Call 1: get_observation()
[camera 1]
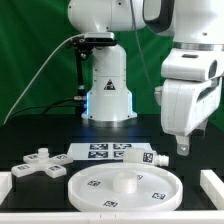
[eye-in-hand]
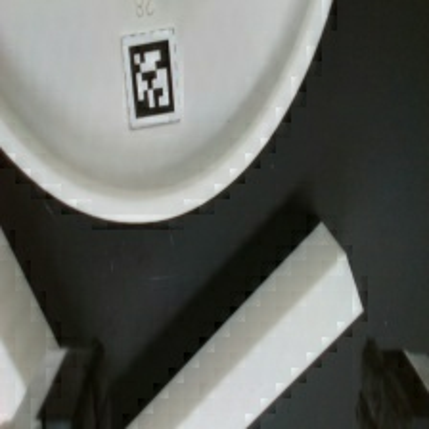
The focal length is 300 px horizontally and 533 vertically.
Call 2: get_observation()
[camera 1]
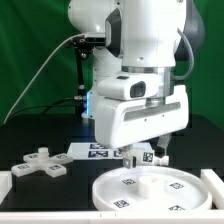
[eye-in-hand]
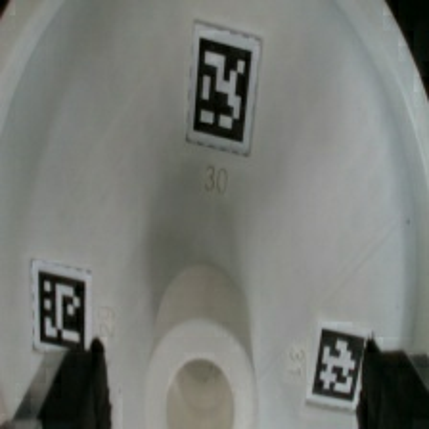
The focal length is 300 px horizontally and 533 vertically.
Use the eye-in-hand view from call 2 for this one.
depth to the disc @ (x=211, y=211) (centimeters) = 12.7
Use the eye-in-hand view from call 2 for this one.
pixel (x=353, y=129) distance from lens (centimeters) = 11.9
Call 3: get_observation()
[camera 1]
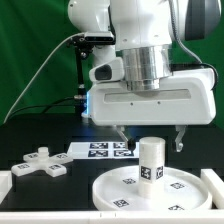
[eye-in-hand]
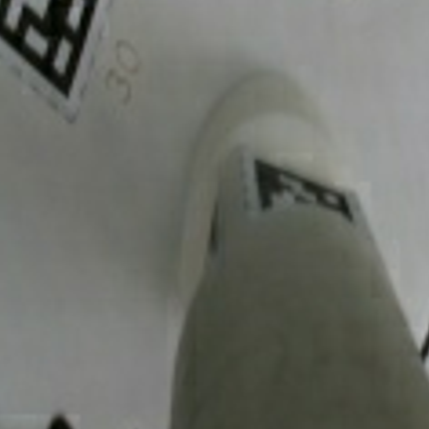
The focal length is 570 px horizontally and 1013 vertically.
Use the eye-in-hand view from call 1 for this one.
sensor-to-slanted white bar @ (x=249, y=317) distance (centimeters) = 16.6
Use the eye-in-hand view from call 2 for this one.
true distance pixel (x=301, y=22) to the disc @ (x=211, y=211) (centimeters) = 5.4
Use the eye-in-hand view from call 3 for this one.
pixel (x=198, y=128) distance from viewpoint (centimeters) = 15.4
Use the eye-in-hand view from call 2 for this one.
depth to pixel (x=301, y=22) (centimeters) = 11.2
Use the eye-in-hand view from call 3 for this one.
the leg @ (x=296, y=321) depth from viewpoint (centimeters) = 7.5
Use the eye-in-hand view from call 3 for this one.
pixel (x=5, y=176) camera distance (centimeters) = 15.7
